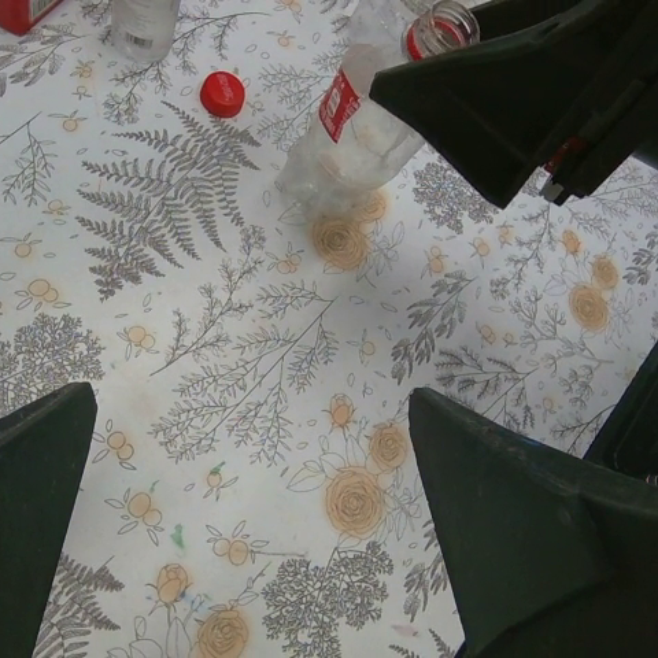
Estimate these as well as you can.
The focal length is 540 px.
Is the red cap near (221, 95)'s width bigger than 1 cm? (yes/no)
yes
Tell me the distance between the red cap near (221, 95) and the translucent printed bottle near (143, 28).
roughly 6.2 cm
